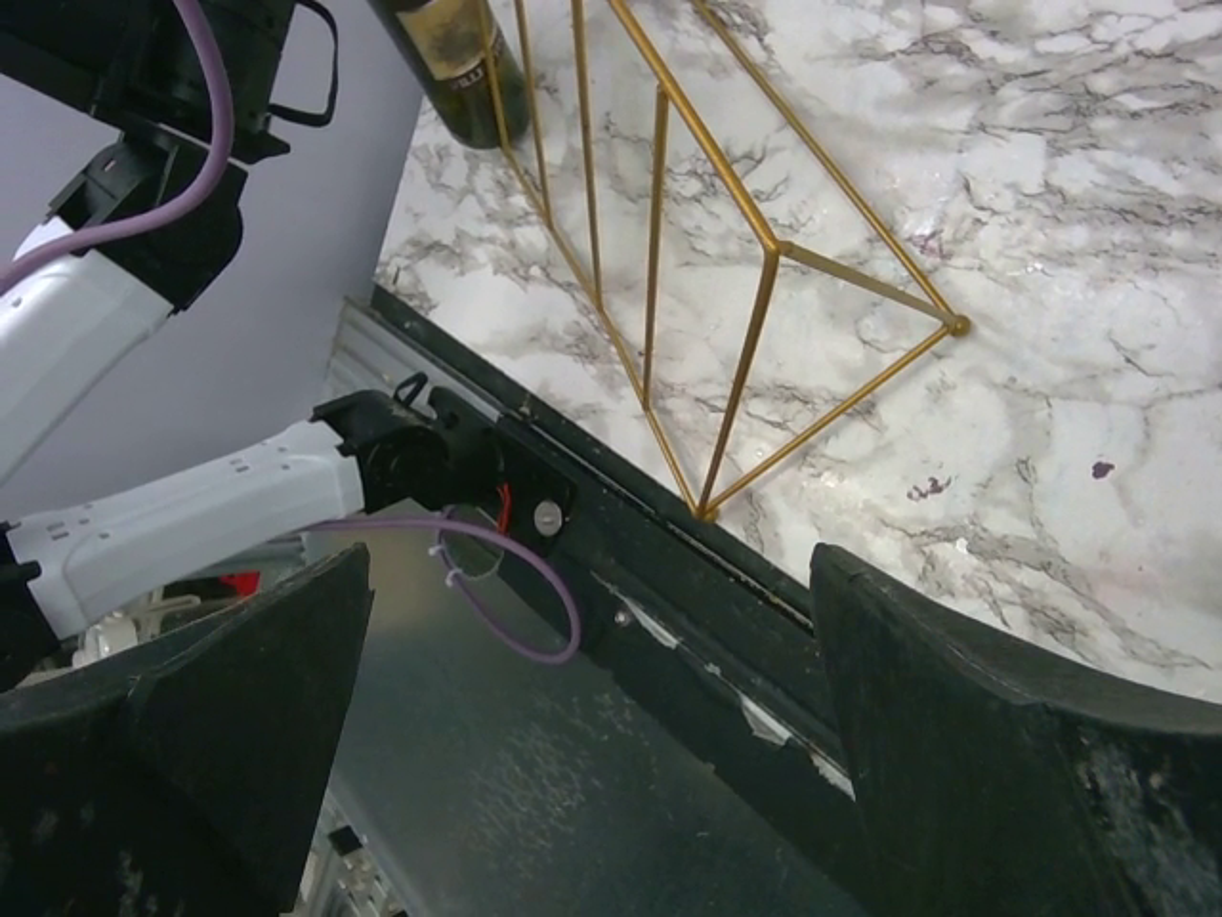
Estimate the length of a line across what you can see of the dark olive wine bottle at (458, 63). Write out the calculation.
True size ≈ 6.8 cm
Endpoints: (422, 83), (505, 40)
Size in pixels = √((505 − 422)² + (83 − 40)²) = 93 px
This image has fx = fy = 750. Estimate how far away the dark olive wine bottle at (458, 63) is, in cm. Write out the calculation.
Depth = focal length × true size ÷ size in pixels = 750 × 6.8 ÷ 93 = 54.8 cm
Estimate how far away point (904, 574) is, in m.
0.420
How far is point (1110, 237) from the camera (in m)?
0.355
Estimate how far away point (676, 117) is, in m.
0.517
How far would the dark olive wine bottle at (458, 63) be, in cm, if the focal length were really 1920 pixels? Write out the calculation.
Depth = focal length × true size ÷ size in pixels = 1920 × 6.8 ÷ 93 = 140.4 cm
